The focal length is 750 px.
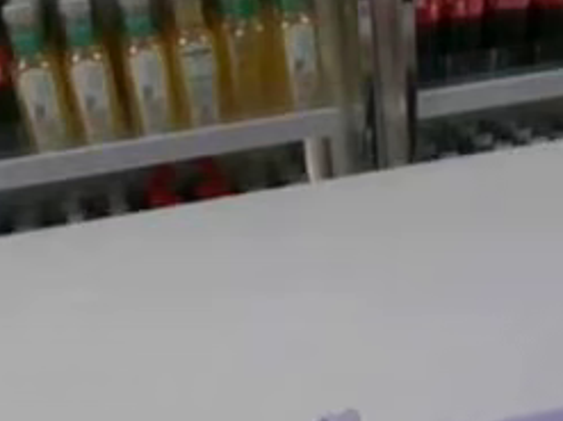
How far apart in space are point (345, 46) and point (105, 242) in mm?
633

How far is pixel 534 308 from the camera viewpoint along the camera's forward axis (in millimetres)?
373

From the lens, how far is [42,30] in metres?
1.026

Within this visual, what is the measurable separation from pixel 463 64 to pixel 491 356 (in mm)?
881

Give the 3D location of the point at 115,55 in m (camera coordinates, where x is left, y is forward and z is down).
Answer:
(0.228, 1.062, -0.210)

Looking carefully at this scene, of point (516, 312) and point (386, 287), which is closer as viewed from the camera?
point (516, 312)

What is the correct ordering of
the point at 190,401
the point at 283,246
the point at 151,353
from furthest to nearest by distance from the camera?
the point at 283,246 > the point at 151,353 > the point at 190,401

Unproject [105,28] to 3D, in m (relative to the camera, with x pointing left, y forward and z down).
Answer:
(0.239, 1.057, -0.245)

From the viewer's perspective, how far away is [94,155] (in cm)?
104.0

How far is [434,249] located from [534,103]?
1.090 meters

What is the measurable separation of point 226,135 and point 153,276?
0.634 meters

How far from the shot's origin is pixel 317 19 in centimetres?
108.3

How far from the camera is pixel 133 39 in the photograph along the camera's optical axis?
103.7cm

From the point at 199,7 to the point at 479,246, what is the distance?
71.2 cm

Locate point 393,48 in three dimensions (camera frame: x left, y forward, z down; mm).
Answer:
(-144, 995, -205)

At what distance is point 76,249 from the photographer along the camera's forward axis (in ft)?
1.648

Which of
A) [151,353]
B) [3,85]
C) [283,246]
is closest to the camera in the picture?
[151,353]

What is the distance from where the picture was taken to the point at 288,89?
43.41 inches

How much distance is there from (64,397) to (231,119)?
790 millimetres

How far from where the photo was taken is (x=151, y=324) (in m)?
0.396

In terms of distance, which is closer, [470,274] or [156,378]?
[156,378]

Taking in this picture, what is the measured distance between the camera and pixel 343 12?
103.8 centimetres

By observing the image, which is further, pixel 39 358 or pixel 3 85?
pixel 3 85
